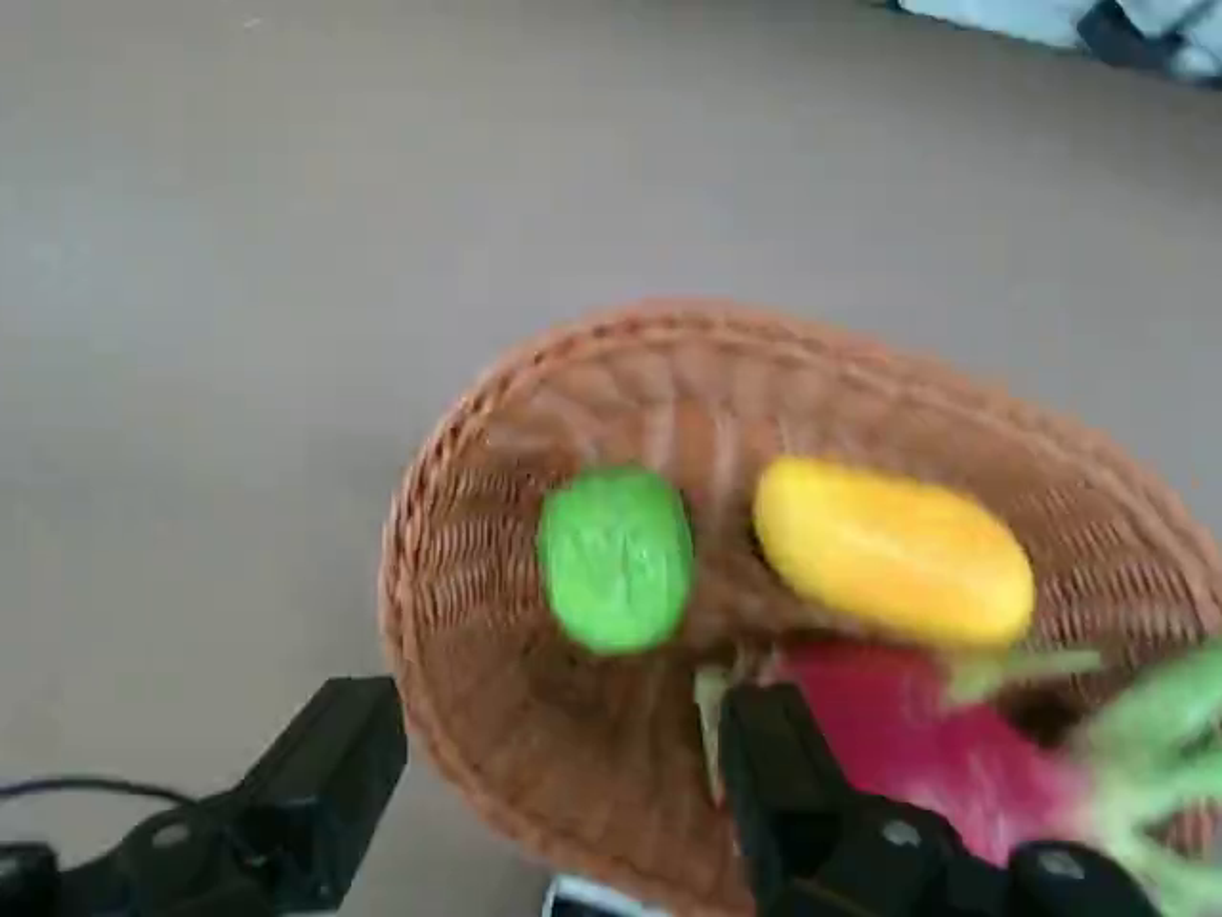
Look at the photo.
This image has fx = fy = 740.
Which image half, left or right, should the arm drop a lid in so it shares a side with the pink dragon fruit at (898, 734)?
right
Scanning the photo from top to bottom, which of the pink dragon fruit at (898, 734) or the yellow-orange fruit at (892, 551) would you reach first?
the yellow-orange fruit
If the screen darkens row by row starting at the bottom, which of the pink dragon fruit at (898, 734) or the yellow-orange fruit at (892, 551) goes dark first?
the pink dragon fruit
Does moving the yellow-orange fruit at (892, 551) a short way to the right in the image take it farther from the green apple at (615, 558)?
yes
